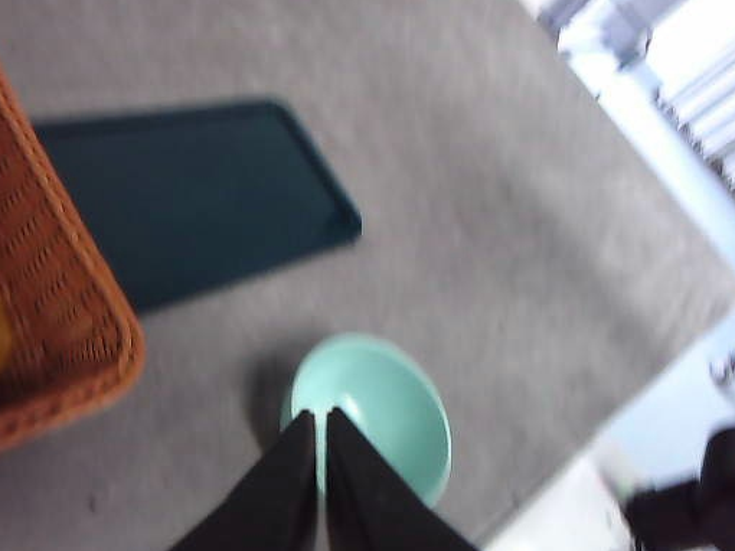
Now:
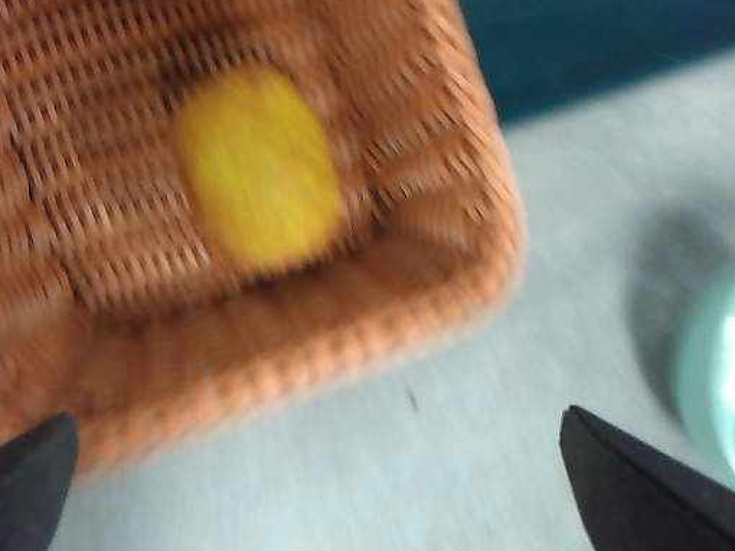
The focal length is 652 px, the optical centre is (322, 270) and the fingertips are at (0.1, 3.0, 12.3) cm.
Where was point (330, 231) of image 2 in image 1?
[4, 357]
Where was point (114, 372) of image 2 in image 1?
out of view
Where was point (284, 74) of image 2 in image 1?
out of view
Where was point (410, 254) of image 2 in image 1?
[68, 375]
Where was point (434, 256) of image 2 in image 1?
[84, 370]
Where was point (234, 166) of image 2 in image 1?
out of view
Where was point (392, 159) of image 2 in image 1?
[54, 323]
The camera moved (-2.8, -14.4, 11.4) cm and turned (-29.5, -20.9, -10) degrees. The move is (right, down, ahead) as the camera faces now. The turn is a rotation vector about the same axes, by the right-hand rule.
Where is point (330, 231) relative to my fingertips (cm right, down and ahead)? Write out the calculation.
Same point in image 1: (4, 357)
Lens distortion: small
Corrected for the turn = (4, 357) rotated by (29.5, 20.9, 10) degrees = (273, -22)
Disparity in y = -22 - 231 = -253 px
Pixels from centre = -22 - 270 = -292 px
Depth = (focal length × move down - pixels from centre × move ahead) / disparity = (652 × (-14.4) - (-292) × 11.4) / (-253) = (-9388.8 - (-3328.8)) / (-253) = -6060 / (-253) = 24.0 cm
Right of the camera = (x - centre x) × depth / focal length = (330 - 322) × 24.0 / 652 = 0.3 cm
Down from the camera = (y - centre y) × depth / focal length = (231 - 270) × 24.0 / 652 = -1.4 cm
From the fingertips = (right, down, depth) - fingertips = (0.3, -1.4, 24.0) - (0.1, 3.0, 12.3) = (0.2, -4.4, 11.7) cm
Between the fingers? no
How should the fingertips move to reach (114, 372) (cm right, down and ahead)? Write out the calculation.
Same point in image 1: out of view, so can't triangulate
Depth by eye ≈ 23.1 cm
Right of the camera = (x - centre x) × depth / focal length = (114 - 322) × 23.1 / 652 = -7.4 cm
Down from the camera = (y - centre y) × depth / focal length = (372 - 270) × 23.1 / 652 = 3.6 cm
From the fingertips = (right, down, depth) - fingertips = (-7.4, 3.6, 23.1) - (0.1, 3.0, 12.3) = (-7.5, 0.6, 10.8) cm
Between the fingers? no
